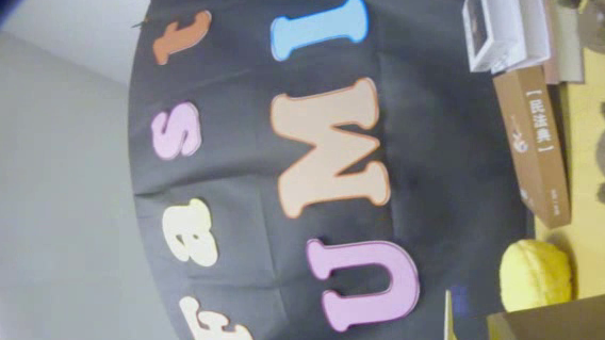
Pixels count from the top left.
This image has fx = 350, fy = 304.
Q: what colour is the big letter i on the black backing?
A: the big letter i is light blue.
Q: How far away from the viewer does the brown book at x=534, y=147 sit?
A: 41.2 cm
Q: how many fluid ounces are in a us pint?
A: 16 us fluid ounces
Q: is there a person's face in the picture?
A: no, there isn't
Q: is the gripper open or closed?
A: can't tell, the gripper isn't clearly in view
